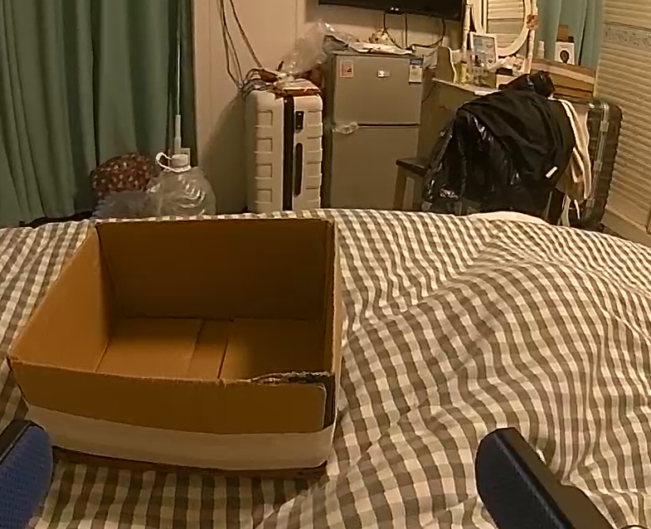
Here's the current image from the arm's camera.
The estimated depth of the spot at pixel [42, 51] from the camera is 187.3 centimetres.
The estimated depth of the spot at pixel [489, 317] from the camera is 43.2 centimetres.
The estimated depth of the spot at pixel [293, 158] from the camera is 195.4 centimetres.
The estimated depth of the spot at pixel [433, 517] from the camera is 26.9 centimetres.
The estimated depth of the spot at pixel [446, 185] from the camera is 147.3 centimetres.
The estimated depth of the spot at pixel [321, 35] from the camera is 205.9 centimetres.
